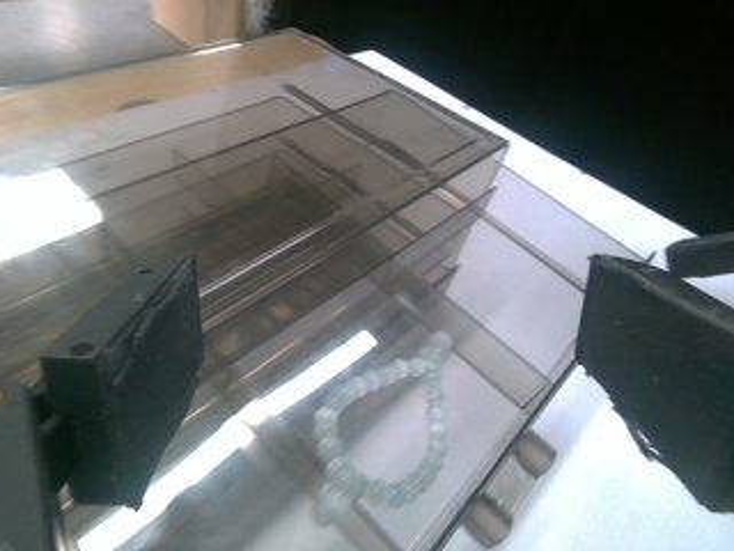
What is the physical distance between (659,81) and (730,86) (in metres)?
0.100

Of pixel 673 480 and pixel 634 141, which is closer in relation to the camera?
pixel 673 480

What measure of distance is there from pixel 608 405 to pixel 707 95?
774mm

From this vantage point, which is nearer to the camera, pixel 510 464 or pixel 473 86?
pixel 510 464

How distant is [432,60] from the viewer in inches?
46.68

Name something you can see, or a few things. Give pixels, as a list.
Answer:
- pale bead bracelet [386, 423]
- lid [232, 242]

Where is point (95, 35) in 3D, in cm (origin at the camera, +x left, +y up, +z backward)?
(104.8, 92.4, -185.0)

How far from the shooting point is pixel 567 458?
0.792 ft

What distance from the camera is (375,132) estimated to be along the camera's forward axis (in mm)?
229

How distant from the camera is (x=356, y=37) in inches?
52.57

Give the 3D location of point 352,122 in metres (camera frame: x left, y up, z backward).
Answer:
(0.007, 0.071, -0.233)

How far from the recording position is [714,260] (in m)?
0.288

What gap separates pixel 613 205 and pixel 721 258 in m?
0.138

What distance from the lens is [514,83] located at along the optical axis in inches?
41.43

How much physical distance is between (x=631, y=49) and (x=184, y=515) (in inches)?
38.76

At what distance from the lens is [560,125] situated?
39.71 inches

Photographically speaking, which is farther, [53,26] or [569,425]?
[53,26]

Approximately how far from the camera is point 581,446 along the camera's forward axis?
24.7 cm
